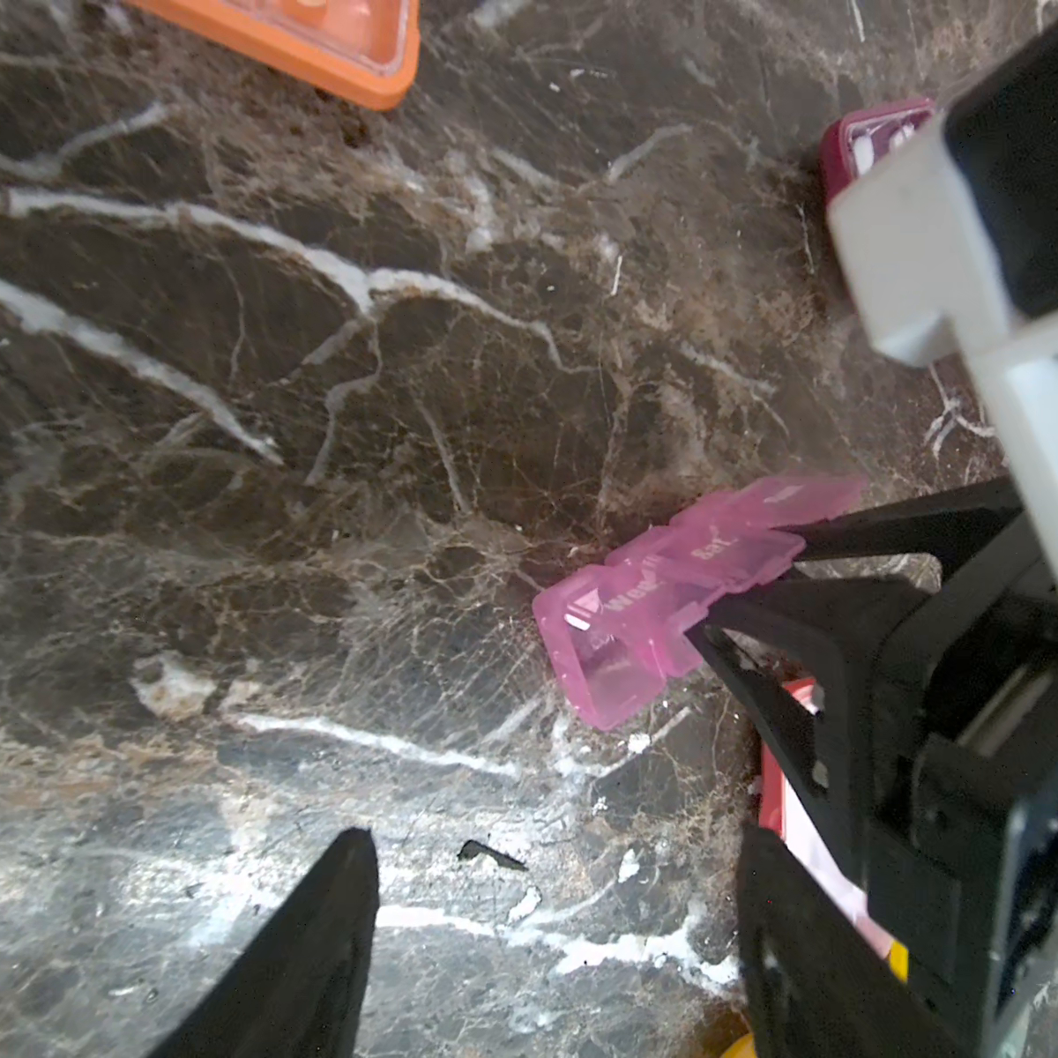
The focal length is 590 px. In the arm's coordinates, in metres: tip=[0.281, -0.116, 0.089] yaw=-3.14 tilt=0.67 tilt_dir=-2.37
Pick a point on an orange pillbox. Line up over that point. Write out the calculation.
Orange pillbox: at (346, 46)
Where the gripper would land: (411, 718)
Error right in the image ≈ -0.020 m
Error up in the image ≈ 0.152 m
Image right, in the arm's axes = (cos(yaw), sin(yaw)) = (cos(-3.14), sin(-3.14)) = (-1.000, -0.002)
Image up, in the arm's axes = (-sin(yaw), cos(yaw)) = (0.002, -1.000)
Move = error right * image right + error up * image up = -0.020 * (-1.000, -0.002) + 0.152 * (0.002, -1.000) = (0.020, -0.152) m
New position = tip + move = (0.281, -0.116) + (0.020, -0.152) = (0.301, -0.268) m
Length of the move = sqrt(0.020^2 + (-0.152)^2) = 0.153 m
Lined up before the move (within 0.02 m)? 0.153 >= 0.02, so no
